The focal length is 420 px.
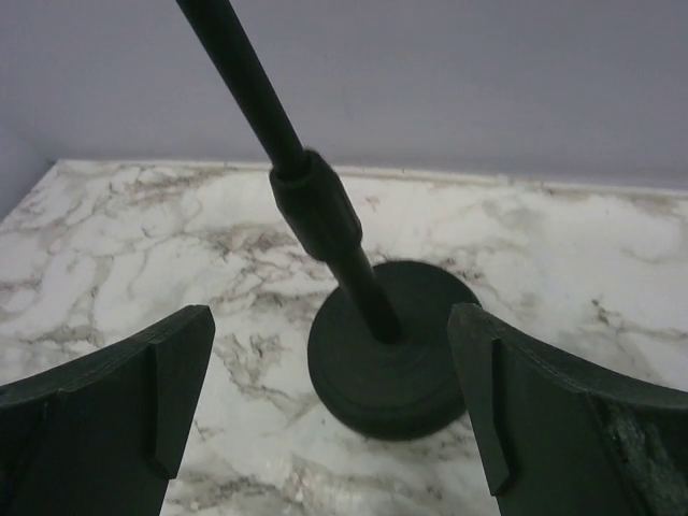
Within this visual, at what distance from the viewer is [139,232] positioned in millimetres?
412

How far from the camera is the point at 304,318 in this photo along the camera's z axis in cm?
29.0

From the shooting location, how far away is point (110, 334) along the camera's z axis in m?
0.35

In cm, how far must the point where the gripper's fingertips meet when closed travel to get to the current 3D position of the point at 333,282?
15.0

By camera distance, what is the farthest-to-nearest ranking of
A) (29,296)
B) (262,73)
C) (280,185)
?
1. (29,296)
2. (280,185)
3. (262,73)

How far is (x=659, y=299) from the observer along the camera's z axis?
0.727ft

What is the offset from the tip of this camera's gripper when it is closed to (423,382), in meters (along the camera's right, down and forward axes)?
(0.046, 0.045, 0.075)

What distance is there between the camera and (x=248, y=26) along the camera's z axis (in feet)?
0.92

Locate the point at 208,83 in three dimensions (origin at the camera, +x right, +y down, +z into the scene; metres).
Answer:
(-0.114, -0.146, 0.345)

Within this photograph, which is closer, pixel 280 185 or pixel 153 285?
pixel 280 185

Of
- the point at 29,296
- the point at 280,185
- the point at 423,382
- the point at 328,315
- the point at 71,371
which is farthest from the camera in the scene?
the point at 29,296

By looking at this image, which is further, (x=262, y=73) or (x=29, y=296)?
(x=29, y=296)

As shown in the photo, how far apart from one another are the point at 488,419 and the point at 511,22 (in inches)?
7.95

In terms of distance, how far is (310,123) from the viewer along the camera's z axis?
34.1 centimetres

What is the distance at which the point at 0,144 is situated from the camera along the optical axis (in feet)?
1.82

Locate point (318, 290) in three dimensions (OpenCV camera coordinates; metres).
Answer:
(-0.020, 0.022, 0.299)

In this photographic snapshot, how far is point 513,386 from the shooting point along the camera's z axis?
0.312ft

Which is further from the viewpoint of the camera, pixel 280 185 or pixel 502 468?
pixel 280 185

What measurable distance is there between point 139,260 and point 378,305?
0.27 m

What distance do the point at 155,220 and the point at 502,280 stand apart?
32.8cm

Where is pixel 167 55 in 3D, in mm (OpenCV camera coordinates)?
(-144, -164, 335)

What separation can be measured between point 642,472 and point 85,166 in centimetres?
62.2

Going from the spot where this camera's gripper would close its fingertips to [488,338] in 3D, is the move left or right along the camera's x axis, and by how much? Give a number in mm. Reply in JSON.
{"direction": "right", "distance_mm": 43}

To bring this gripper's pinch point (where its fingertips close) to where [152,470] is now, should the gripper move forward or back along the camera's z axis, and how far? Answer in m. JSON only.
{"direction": "back", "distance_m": 0.045}

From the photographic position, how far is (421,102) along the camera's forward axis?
0.924ft

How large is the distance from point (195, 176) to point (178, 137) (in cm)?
4.4

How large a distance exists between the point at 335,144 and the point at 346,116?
35 millimetres
